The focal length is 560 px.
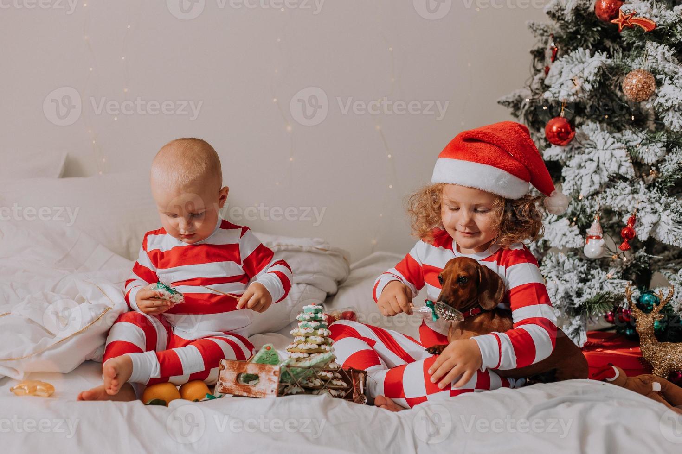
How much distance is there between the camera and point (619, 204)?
5.86 ft

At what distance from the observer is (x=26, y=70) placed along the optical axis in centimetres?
222

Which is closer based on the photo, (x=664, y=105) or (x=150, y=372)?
(x=150, y=372)

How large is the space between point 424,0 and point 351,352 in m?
1.64

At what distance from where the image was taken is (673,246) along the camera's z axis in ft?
6.46

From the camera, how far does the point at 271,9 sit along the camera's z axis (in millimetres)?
2281

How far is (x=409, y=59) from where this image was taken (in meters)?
2.36

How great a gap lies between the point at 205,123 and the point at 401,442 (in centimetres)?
171

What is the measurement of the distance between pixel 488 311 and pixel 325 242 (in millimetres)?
968

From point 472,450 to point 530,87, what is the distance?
54.8 inches

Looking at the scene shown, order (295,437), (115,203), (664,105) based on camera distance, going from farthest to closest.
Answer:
(115,203) > (664,105) > (295,437)

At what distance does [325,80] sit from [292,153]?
0.33 meters

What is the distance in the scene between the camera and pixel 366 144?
7.89 feet

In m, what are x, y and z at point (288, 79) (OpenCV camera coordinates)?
(-0.22, -0.61, 2.31)

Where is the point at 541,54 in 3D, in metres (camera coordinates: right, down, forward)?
(0.71, -0.61, 1.99)

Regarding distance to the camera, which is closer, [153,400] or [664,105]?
[153,400]

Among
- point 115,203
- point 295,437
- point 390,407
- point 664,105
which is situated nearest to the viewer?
point 295,437

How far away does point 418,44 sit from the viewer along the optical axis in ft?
7.75

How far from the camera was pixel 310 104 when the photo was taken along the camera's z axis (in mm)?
2346

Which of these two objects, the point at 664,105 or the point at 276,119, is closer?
the point at 664,105

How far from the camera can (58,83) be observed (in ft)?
7.35

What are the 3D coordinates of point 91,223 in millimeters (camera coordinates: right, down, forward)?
(-852, -12, 1917)

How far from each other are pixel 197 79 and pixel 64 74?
522 mm
